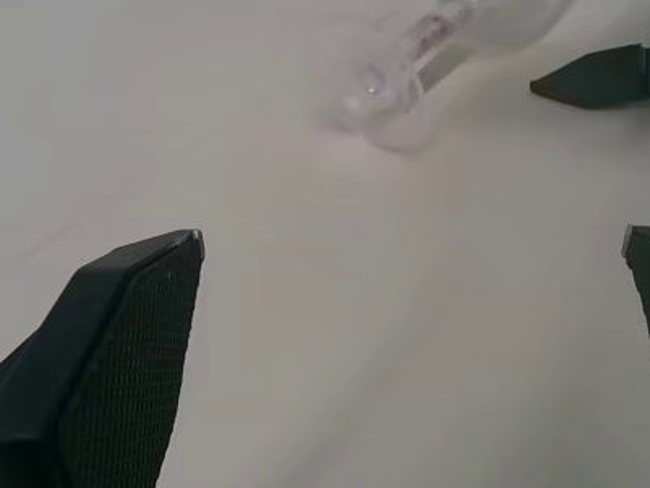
What is the direct line distance between the surface at (145,372) and the surface at (308,441) in centimetres?
Answer:
13.5
For this image, is the surface at (145,372) less than 3.8 centimeters away from the camera?
Answer:
No.
How far are the surface at (80,334) and the surface at (355,368) from each other in centimetres?
Answer:
15.9
So how far away from us is the surface at (308,441) in this picture in centimetres?
Answer:
20.5
